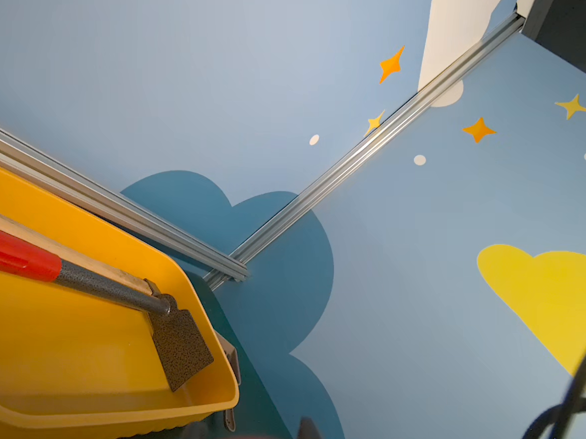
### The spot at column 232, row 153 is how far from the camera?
22.6 inches from the camera.

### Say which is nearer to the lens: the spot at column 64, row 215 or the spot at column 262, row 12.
Pretty sure it's the spot at column 64, row 215.

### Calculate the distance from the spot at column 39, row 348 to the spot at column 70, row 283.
Looks like 2.7 inches.

